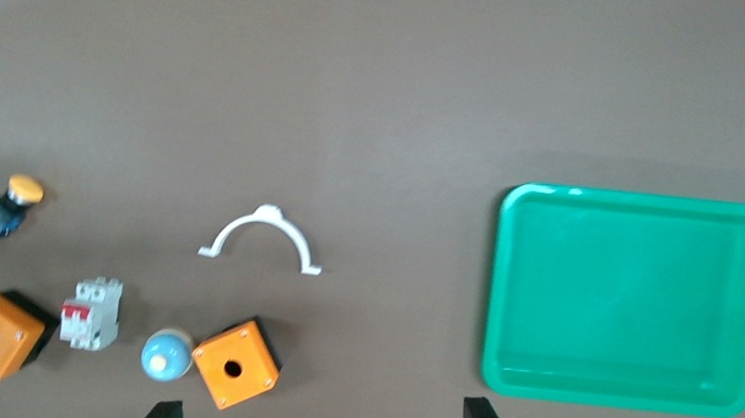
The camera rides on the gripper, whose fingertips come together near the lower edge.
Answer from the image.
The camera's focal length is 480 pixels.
Measured only along the gripper's pointing direction, how far away from the fingertips is the white arc clamp? Answer in m. Digits only.
0.427
Verify: TCP axis passes within 0.042m of the white arc clamp.
Nope
